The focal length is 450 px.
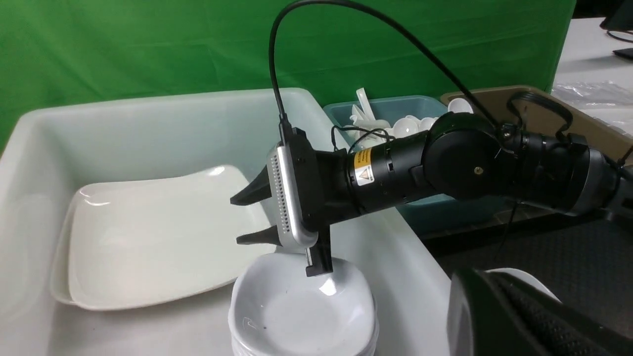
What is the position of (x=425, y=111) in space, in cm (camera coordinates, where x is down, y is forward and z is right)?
(-14.0, 87.3, 20.9)

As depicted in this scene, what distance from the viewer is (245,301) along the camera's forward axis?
411 millimetres

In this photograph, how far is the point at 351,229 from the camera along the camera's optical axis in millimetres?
539

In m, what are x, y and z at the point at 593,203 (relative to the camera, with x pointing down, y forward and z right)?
(0.016, 0.350, 0.214)

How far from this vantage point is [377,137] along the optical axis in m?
0.726

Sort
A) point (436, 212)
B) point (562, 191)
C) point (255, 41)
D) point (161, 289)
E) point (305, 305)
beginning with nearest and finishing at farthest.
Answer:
1. point (562, 191)
2. point (305, 305)
3. point (161, 289)
4. point (436, 212)
5. point (255, 41)

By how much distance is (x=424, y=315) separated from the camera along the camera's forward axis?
399 mm

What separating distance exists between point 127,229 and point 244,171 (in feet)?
0.681

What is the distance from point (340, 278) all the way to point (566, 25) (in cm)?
79.9

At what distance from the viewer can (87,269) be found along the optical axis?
56.0cm

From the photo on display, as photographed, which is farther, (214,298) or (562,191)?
(214,298)

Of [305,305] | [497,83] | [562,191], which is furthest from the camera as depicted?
[497,83]

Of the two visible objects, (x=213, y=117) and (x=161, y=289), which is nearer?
(x=161, y=289)

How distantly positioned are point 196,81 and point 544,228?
59.0 centimetres

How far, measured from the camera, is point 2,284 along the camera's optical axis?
1.390 feet

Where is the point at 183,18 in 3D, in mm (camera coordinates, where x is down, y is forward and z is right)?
(-248, 675, -202)

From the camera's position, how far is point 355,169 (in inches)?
15.16

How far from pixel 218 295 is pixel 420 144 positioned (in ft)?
1.064

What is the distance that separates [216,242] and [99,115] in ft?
0.835

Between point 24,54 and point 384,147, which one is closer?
point 384,147

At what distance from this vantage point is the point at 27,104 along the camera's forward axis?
2.194ft

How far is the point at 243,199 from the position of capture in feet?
1.465

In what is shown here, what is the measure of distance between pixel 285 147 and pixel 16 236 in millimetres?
330
